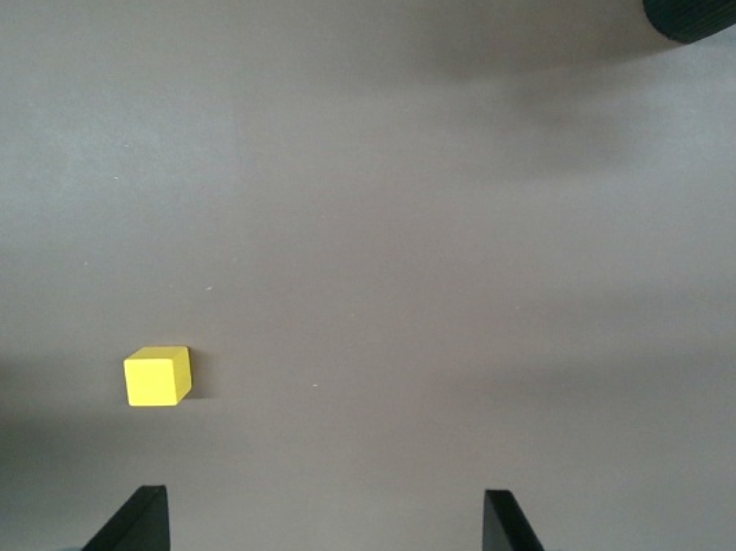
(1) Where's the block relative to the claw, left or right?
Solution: Left
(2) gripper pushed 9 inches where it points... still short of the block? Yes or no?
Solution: Yes
